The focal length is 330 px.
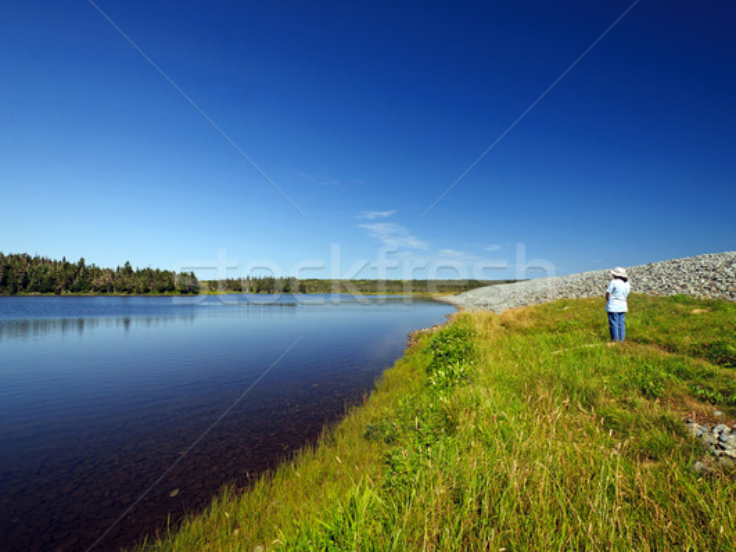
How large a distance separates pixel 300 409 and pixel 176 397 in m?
5.13

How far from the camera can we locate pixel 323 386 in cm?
1395

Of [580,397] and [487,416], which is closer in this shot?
[487,416]

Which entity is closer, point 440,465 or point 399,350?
point 440,465

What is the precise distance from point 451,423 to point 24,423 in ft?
42.1

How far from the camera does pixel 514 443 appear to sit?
423 cm

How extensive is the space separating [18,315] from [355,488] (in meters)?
60.0

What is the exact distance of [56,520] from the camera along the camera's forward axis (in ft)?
19.3

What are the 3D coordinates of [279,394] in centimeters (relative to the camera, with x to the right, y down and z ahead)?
(-349, 467, 1273)

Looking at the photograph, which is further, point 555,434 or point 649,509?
point 555,434

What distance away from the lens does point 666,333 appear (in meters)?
12.8

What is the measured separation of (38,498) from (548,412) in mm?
9845

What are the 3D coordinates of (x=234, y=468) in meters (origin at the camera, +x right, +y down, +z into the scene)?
(-3.12, 4.50, 7.58)

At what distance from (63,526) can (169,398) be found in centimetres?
676

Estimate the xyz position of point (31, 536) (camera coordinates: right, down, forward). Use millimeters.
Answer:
(-5803, 4489, 5524)

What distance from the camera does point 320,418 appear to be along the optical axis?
10.4 m

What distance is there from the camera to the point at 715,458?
4.30 metres

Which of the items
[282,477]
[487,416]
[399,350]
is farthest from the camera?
[399,350]

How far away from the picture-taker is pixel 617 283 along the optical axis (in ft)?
38.9

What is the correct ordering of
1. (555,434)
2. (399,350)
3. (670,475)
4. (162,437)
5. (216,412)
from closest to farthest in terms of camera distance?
(670,475) < (555,434) < (162,437) < (216,412) < (399,350)

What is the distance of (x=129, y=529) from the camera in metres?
5.69

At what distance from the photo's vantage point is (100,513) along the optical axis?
6067mm

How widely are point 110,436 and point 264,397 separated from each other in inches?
183
